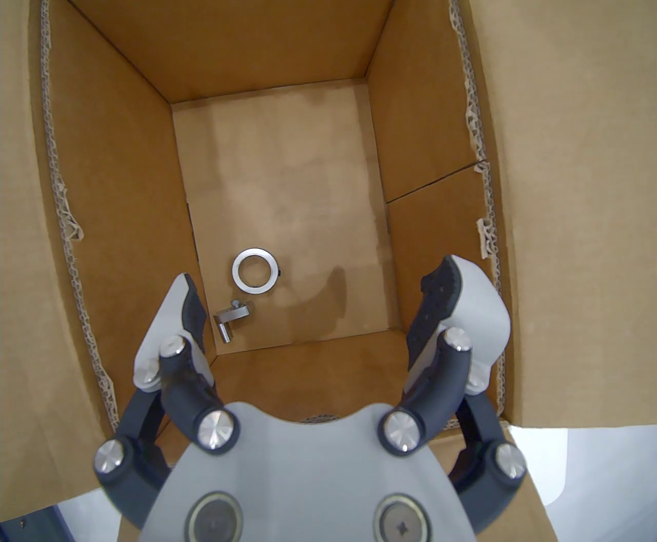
Question: 10 centimetres: is the pin located at (x=231, y=317) farther than that from the camera?
Answer: yep

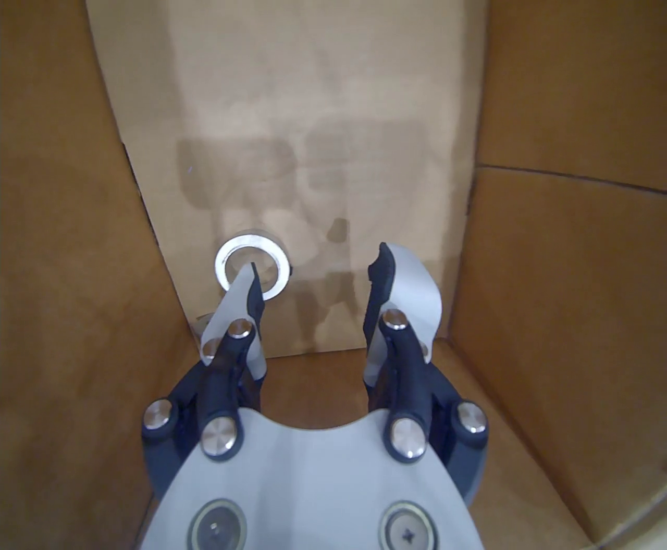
Question: 7 centimetres: is the spot at pixel (x=544, y=164) farther than that from the camera?
Answer: yep

